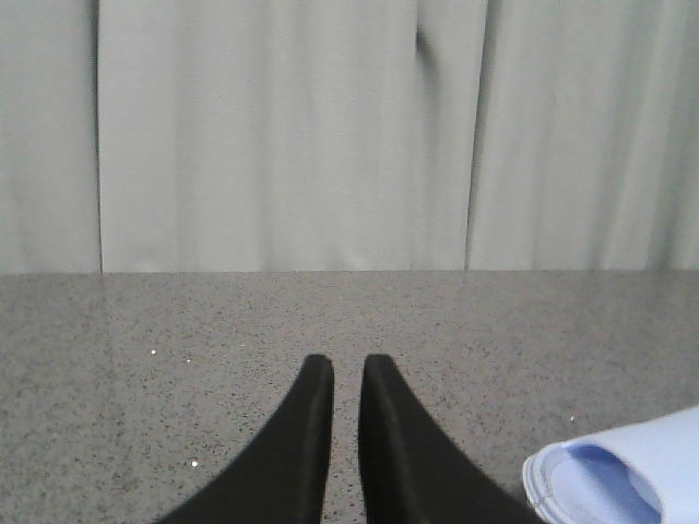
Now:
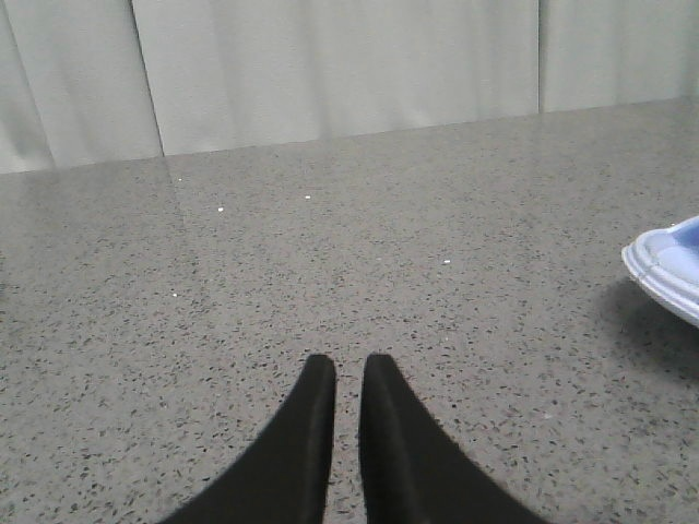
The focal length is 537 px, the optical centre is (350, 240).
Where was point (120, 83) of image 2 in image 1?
[70, 199]
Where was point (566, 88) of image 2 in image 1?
[489, 251]
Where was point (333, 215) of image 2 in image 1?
[266, 369]
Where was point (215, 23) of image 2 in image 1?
[176, 158]
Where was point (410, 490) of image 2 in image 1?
on the gripper
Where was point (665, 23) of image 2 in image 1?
[576, 205]
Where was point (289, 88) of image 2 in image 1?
[239, 222]
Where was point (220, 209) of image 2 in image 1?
[152, 347]
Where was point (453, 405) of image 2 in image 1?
out of view
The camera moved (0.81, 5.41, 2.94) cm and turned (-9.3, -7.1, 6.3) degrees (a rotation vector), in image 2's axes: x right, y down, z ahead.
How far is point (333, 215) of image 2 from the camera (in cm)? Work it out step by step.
Same point in image 1: (266, 369)
Lens distortion: small
With the camera's turn undone = (266, 369) rotated by (9.3, 7.1, -6.3) degrees = (344, 283)
Parallax in y = 283 - 215 = 68 px
Pixels from centre = 283 - 240 = 43 px
Depth = (focal length × move down - pixels from centre × move ahead) / parallax = (537 × 5.41 - 43 × 2.94) / 68 = (2905.17 - 126.42) / 68 = 2778.75 / 68 = 40.9 cm
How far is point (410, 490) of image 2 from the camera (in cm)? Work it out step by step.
Same point in image 1: it moves with the camera, so can't triangulate
Estimated depth ≈ 6.8 cm
